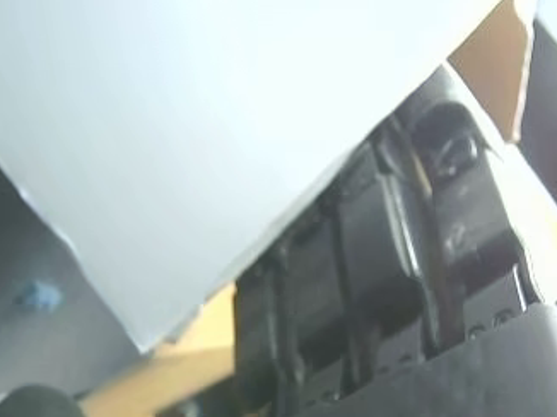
Pixel (197, 74) is how far from the camera in centimetres? Roughly is fine. Spell it out.
fifteen centimetres
I need to know which is nearer the camera, pixel (86, 70) or pixel (412, 40).
pixel (412, 40)
Work out how far pixel (311, 180) is from pixel (412, 40). Measure in centimetres. Roughly is fine. Spell it out.
four centimetres
Pixel (197, 74) is how far from pixel (164, 147) in centimetres? Roughly is fine. Spell it out.
two centimetres
How far away does pixel (76, 231) sit from the point where this was shot in centimetres? Roughly is fine. Spell it out.
sixteen centimetres
How far off is pixel (113, 142) from pixel (76, 231) in centimetres? Roughly is fine. Spell it out.
three centimetres
in the picture how much farther away pixel (113, 142) is than pixel (311, 180)
Measure in centimetres. Roughly is fine. Spell it out.
three centimetres
